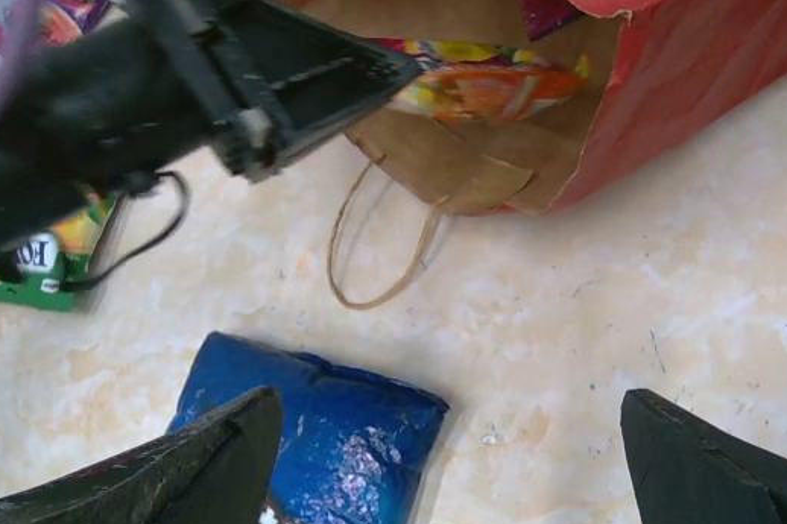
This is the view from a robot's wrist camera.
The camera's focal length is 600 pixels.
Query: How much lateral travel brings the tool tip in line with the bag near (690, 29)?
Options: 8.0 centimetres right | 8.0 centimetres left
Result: 8.0 centimetres right
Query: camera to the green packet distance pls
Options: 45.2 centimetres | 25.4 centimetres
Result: 45.2 centimetres
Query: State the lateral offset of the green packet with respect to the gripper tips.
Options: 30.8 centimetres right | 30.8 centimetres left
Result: 30.8 centimetres left
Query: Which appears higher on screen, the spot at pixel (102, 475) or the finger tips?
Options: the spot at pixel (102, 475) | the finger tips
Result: the finger tips
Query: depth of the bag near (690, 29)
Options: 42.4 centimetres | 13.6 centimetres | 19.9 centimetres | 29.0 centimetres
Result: 19.9 centimetres
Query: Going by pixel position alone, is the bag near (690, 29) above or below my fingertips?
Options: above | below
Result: above
